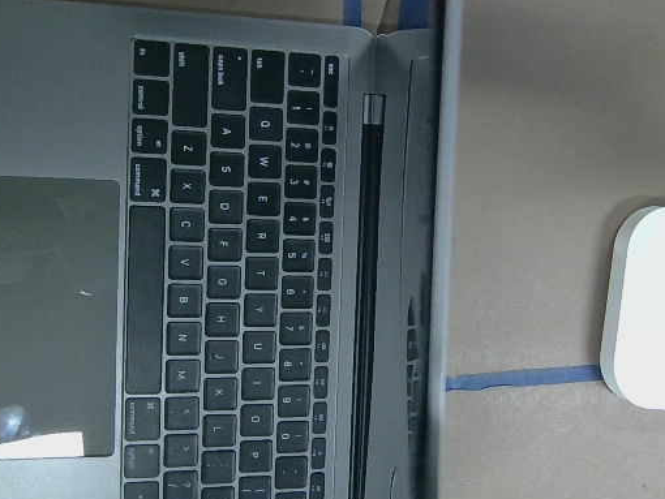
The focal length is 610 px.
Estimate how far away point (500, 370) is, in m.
0.35
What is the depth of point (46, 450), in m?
0.30
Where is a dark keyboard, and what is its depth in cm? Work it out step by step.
Position in the image: (234, 216)
Edges: (127, 289), (335, 294)
Apparent span = √((335 - 127)² + (294 - 289)²) = 208 px
Real span ≈ 10.5 cm
Distance from the camera = focal length · real span / apparent span = 610 · 10.5 / 208 = 30.8 cm
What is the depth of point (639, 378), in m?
0.36
